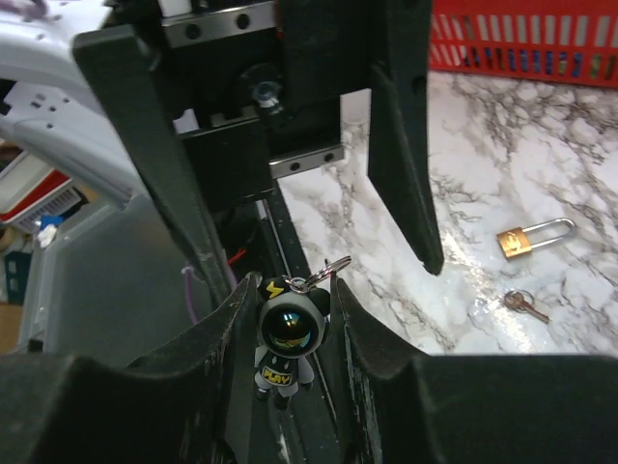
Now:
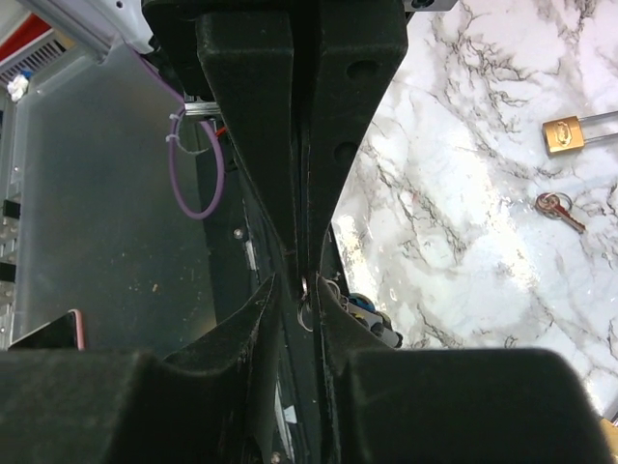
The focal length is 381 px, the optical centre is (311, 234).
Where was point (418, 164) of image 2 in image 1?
[402, 276]
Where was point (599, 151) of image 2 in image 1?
[545, 253]
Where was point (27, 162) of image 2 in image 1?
[52, 302]
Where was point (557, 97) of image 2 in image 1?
[503, 212]
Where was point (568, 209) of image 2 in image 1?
[531, 303]
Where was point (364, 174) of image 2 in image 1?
[358, 288]
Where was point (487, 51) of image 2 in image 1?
[442, 181]
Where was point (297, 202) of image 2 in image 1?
moved
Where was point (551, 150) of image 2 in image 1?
[507, 255]
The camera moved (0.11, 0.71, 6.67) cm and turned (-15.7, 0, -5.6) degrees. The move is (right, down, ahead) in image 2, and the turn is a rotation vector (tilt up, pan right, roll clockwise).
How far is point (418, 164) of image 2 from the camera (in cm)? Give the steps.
Same point in image 1: (402, 276)
Lens distortion: small
Without the rotation = (402, 276) rotated by (15.7, 0, 5.6) degrees = (403, 180)
Disparity in y = 180 − 164 = 16 px
Pixels from centre = 180 − 234 = -54 px
Depth = (focal length × move down − pixels from centre × move ahead) ÷ disparity = (381 × 0.71 − (-54) × 6.67) ÷ 16 = (270.51 − (-360.18)) ÷ 16 = 630.69 ÷ 16 = 39.4 cm
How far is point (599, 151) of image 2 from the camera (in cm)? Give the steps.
Same point in image 1: (545, 253)
Lens distortion: small
Without the rotation = (545, 253) rotated by (15.7, 0, 5.6) degrees = (551, 171)
Disparity in x = 551 − 599 = -48 px
Pixels from centre = 551 − 311 = 240 px
Depth = (focal length × move right − pixels from centre × move ahead) ÷ disparity = (381 × 0.11 − 240 × 6.67) ÷ (-48) = (41.91 − 1600.8) ÷ (-48) = -1558.89 ÷ (-48) = 32.5 cm
